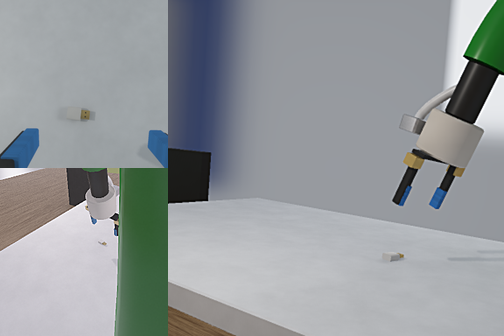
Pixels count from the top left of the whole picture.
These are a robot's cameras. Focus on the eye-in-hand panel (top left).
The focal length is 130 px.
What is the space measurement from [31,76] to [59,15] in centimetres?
12.1

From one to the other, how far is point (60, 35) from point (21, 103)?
0.129m

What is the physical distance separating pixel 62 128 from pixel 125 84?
111mm

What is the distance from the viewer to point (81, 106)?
0.607 ft

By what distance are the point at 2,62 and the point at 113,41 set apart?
187 mm

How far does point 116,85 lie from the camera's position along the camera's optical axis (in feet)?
0.621

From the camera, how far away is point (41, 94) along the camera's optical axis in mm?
193

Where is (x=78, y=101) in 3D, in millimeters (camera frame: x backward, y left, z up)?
(-187, 9, -26)

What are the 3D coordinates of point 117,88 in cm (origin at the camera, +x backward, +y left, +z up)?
(-18.8, -5.0, -0.7)

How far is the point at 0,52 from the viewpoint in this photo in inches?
8.49

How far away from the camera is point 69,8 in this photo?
22.8cm

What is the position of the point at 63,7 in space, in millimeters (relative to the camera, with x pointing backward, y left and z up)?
(-229, 36, 138)

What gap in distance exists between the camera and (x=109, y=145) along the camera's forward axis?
171mm

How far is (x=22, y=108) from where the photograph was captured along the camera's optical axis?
0.190 m

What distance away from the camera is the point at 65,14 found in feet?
0.739

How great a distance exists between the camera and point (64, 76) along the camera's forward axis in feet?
0.649
